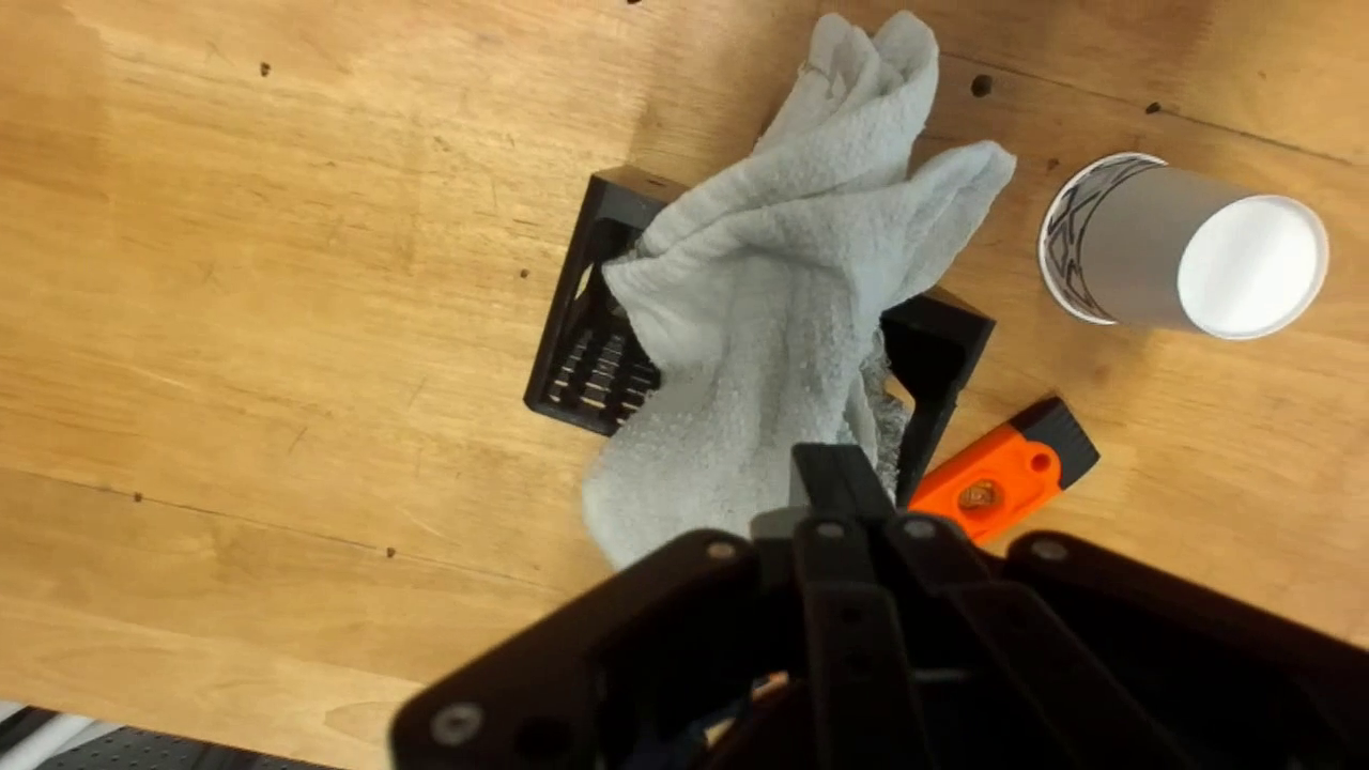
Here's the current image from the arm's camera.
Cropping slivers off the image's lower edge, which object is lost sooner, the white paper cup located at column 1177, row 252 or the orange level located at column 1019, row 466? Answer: The orange level.
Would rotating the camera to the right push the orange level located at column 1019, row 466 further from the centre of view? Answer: No.
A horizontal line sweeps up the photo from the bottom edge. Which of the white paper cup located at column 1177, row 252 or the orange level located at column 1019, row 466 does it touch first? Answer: The orange level.
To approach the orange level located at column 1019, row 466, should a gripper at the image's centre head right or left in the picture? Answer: Right.
